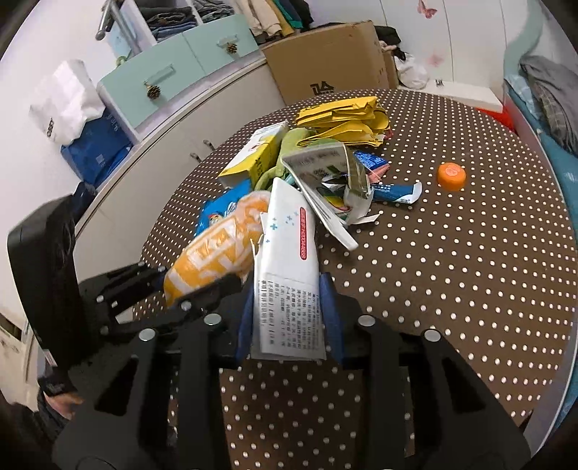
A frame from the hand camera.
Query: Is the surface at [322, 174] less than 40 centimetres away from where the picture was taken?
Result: Yes
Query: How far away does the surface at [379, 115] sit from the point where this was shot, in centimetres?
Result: Around 21.1 centimetres
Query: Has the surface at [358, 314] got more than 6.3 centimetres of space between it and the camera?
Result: Yes
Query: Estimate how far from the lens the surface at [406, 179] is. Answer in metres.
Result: Around 0.200 metres
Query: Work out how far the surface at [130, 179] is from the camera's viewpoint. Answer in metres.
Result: Around 0.535 metres
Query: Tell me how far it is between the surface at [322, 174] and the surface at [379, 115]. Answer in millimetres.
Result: Around 118 millimetres
